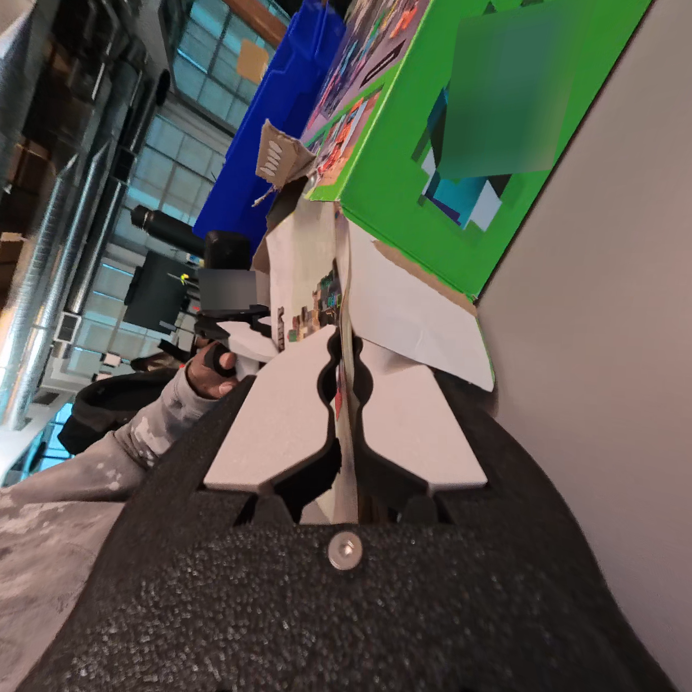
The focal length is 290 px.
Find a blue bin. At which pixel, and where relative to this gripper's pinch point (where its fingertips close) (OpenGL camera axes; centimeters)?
[287, 87], offset (-5.9, 25.0, -14.6)

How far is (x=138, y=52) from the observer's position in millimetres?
4839

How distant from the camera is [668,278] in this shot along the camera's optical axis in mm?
96

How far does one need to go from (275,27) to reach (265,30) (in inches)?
4.84

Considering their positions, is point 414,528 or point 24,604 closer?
point 414,528

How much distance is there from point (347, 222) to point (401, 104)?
46mm

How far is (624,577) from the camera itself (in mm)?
83

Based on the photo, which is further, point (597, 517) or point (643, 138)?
point (643, 138)

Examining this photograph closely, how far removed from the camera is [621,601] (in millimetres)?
82

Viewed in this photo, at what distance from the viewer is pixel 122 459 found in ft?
1.34

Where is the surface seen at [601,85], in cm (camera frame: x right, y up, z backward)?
(11.9, 12.1, -13.5)

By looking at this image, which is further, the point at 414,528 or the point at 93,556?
the point at 93,556

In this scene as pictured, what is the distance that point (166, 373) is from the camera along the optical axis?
131.7 cm

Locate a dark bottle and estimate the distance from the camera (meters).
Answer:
(164, 228), 0.930 meters

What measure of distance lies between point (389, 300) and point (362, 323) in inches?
0.55

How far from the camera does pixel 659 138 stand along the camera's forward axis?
111mm

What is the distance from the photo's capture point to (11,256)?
4.18 meters

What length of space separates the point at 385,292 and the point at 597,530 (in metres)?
0.10

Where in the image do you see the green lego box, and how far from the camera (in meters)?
(404,157), 0.116 meters

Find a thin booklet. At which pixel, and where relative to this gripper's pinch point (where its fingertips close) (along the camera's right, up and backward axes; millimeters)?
(303,273), offset (-29, 41, -53)

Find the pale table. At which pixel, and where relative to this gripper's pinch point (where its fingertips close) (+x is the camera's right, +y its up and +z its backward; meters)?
[599,374], offset (0.090, -0.019, 0.041)

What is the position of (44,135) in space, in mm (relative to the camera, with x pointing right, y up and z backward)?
(-4270, 2978, -4112)
